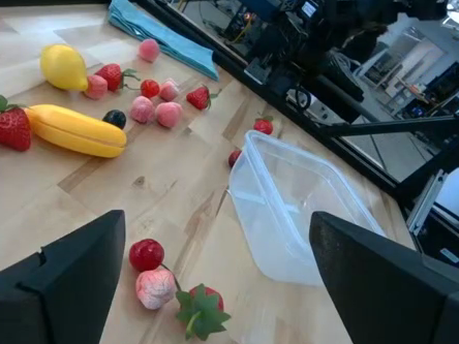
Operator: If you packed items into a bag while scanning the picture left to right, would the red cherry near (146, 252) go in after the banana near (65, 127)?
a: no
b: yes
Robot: b
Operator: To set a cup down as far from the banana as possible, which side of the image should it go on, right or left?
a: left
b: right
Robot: b
